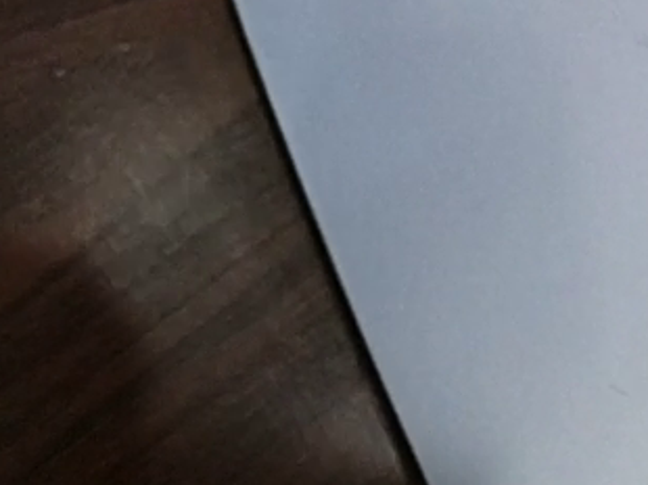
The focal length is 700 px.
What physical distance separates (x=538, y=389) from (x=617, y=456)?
0.023m

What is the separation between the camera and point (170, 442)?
93mm

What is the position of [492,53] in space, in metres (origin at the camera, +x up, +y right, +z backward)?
(0.032, 0.028, -0.114)

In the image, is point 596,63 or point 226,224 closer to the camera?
point 226,224

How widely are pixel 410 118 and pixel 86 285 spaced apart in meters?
0.054

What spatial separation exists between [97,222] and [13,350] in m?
0.020

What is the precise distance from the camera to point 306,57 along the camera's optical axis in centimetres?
10.3

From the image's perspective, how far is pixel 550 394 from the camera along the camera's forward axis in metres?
0.112

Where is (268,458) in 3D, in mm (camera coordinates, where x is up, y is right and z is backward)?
(-31, -8, -97)

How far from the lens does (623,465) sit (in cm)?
11.6

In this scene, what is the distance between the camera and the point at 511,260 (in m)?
0.111

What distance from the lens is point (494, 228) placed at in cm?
11.1

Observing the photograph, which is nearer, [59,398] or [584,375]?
[59,398]

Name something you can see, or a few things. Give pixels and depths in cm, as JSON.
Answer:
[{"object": "envelope", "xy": [554, 304], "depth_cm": 11.3}]

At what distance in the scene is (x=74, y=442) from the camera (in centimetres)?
8.9

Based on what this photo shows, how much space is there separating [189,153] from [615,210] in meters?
0.076

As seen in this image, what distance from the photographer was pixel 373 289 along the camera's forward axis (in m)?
0.103
